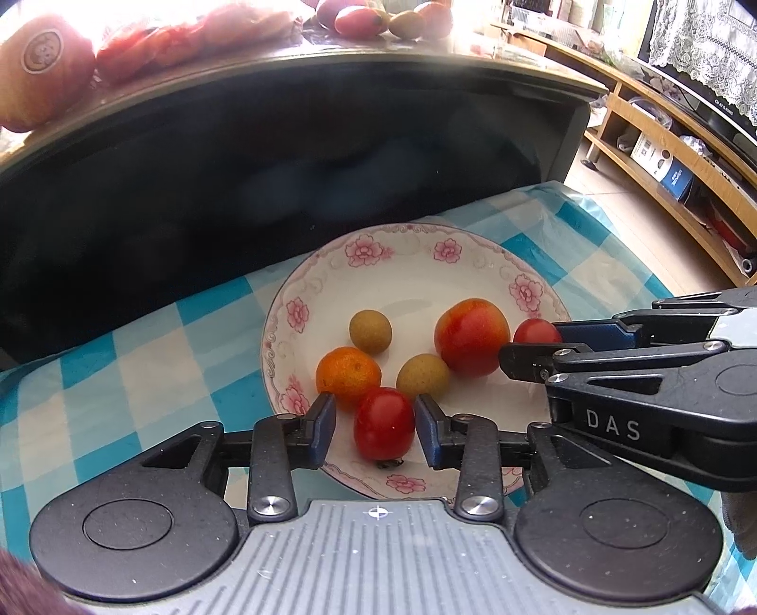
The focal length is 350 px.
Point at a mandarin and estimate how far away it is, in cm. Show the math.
Pixel: (347, 372)
Edges: (326, 354), (364, 395)
Size in the image = sqrt((364 - 326)**2 + (395 - 354)**2) = 56 px
Physical size ~ 2.8 cm
Distance from the camera = focal length * physical size / size in the image = 350 * 2.8 / 56 = 17.5 cm
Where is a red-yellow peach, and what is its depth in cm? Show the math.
Pixel: (470, 336)
Edges: (444, 361), (504, 315)
Size in the image = sqrt((504 - 444)**2 + (361 - 315)**2) = 76 px
Physical size ~ 4.1 cm
Distance from the camera = focal length * physical size / size in the image = 350 * 4.1 / 76 = 18.9 cm
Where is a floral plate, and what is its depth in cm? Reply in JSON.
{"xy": [359, 246], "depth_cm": 23.4}
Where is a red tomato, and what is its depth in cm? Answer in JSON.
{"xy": [383, 420], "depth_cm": 15.9}
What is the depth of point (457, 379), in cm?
20.2
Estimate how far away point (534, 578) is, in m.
0.041
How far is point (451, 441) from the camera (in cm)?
10.1
